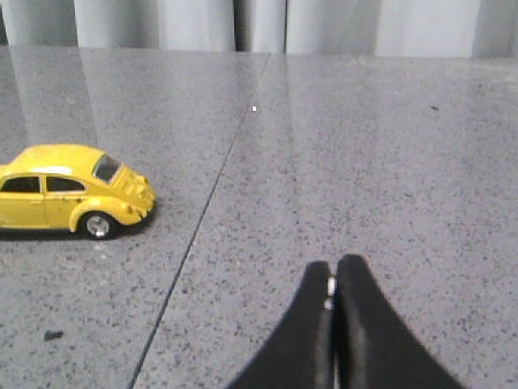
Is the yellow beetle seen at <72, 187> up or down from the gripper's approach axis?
For pointing at the yellow beetle seen at <72, 187>, the required vertical shift in the tool frame is down.
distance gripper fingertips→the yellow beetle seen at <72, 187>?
About 23 cm from the yellow beetle seen at <72, 187>.
